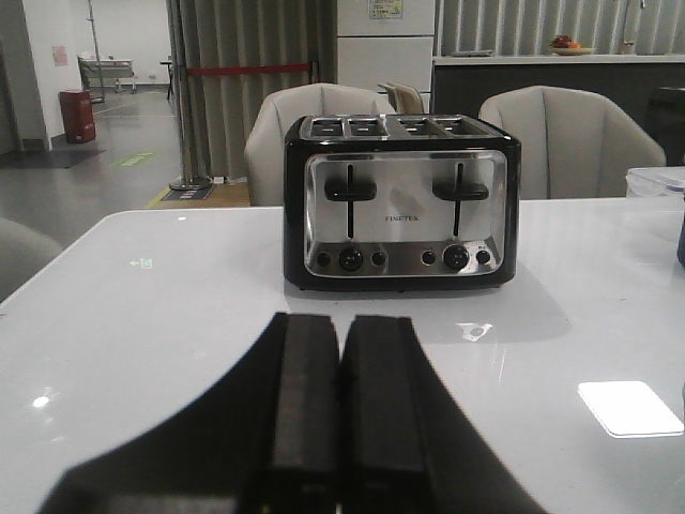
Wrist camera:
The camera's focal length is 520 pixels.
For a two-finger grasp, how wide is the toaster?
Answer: 25cm
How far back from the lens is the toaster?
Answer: 56cm
